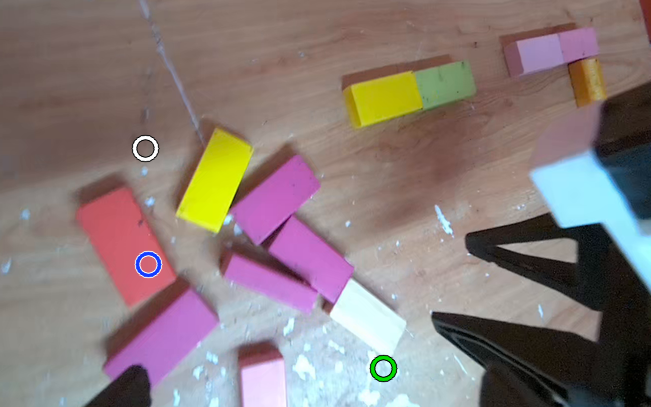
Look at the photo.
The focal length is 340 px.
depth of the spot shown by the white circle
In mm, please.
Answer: about 209 mm
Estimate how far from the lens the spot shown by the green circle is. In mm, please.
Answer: about 268 mm
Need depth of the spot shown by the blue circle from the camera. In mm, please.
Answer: about 195 mm
